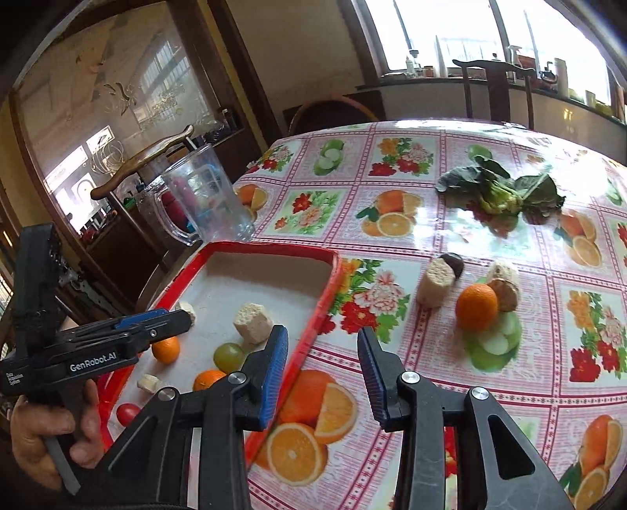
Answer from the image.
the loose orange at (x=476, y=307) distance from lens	13.9 cm
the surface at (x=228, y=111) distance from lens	124.4 cm
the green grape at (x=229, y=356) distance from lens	18.1 cm
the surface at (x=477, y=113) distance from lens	87.2 cm
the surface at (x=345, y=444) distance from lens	12.8 cm
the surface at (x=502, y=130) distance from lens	27.3 cm
